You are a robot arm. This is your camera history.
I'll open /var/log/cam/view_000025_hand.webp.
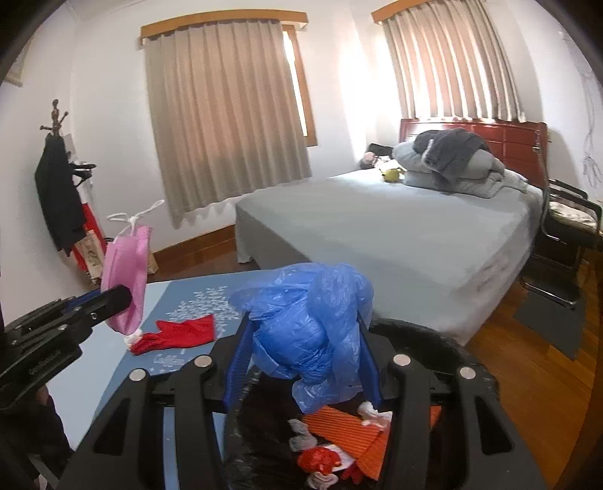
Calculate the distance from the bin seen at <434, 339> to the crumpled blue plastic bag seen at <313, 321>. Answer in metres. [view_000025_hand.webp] 0.28
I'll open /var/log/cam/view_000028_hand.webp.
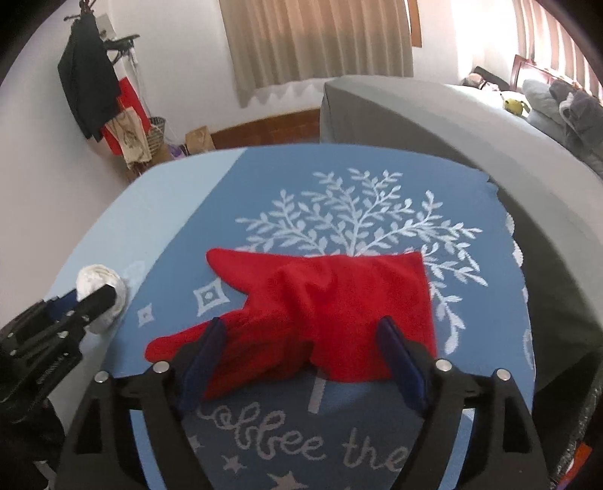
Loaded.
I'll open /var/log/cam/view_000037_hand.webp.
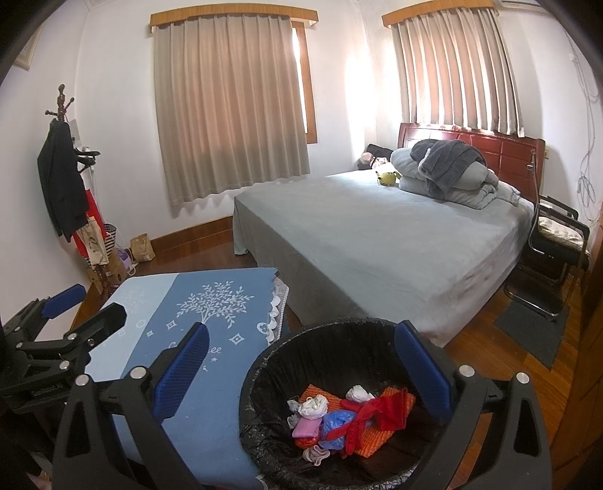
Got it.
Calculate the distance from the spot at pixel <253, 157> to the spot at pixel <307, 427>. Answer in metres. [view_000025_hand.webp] 2.26
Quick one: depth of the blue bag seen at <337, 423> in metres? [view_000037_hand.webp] 0.33
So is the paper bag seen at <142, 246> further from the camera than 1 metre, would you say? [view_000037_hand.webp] Yep.
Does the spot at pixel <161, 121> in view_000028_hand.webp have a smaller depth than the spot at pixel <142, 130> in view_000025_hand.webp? Yep.
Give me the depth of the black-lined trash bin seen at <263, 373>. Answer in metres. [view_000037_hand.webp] 0.35
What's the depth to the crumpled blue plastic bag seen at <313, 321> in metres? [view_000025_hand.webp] 0.11
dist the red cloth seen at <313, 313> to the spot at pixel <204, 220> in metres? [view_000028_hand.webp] 0.16
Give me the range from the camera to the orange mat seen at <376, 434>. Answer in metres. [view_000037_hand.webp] 0.30
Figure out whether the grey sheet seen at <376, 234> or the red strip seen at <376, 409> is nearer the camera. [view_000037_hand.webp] red strip
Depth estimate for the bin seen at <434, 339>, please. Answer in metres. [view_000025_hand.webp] 0.29
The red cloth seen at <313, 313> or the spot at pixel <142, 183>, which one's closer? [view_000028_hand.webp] red cloth seen at <313, 313>
